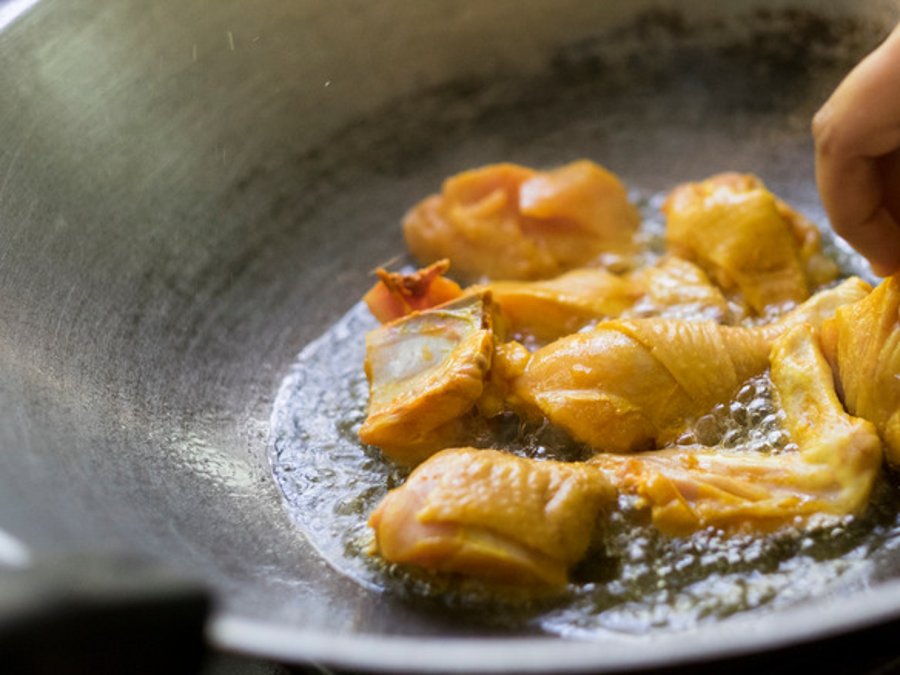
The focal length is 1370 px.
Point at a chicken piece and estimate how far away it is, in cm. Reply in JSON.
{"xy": [765, 476], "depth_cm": 35.2}
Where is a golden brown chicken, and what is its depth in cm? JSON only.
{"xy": [651, 373], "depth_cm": 37.2}
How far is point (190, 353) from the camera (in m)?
0.421
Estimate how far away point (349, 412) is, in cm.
41.0
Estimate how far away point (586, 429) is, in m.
0.368
